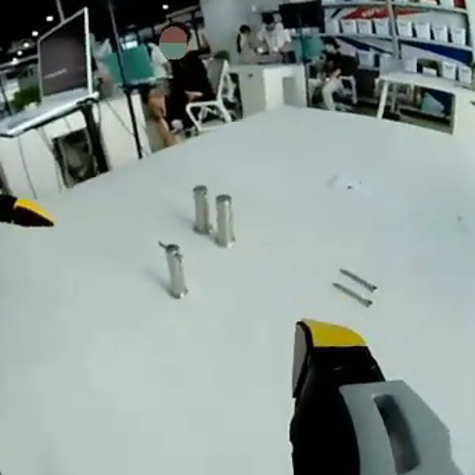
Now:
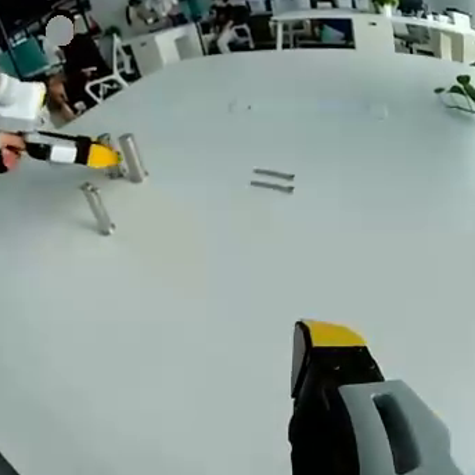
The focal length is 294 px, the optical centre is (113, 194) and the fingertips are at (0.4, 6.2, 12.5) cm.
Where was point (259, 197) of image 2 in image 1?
[337, 304]
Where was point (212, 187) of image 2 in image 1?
[295, 278]
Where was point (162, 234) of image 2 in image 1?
[232, 317]
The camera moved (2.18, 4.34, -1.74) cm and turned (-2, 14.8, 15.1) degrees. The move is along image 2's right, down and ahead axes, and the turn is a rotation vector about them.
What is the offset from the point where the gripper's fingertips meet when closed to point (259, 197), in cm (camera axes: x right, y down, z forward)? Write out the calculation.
Match in image 1: (337, 304)
Lens distortion: too large to triangulate
Estimated depth ≈ 28.3 cm
Right of the camera ≈ 15.3 cm
Down from the camera ≈ 0.3 cm
From the fingertips = (right, down, depth) - fingertips = (15.3, 0.3, 28.3) - (0.4, 6.2, 12.5) = (14.9, -5.9, 15.8) cm
Between the fingers? no
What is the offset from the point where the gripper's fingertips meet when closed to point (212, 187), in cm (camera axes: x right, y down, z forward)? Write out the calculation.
Match in image 1: (295, 278)
Lens distortion: too large to triangulate
Estimated depth ≈ 32.6 cm
Right of the camera ≈ 11.4 cm
Down from the camera ≈ -0.8 cm
From the fingertips = (right, down, depth) - fingertips = (11.4, -0.8, 32.6) - (0.4, 6.2, 12.5) = (11.0, -7.0, 20.1) cm
Between the fingers? no
